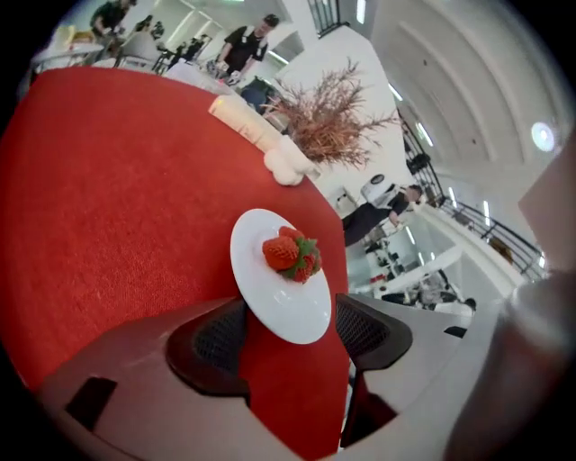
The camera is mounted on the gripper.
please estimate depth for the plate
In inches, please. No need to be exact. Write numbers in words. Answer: Four inches
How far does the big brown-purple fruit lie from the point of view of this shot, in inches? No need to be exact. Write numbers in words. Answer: Big brown-purple fruit not visible
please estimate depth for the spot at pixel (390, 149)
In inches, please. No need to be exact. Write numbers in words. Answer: Eighty-six inches
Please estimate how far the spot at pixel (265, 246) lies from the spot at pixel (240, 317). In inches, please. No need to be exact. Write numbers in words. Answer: Three inches
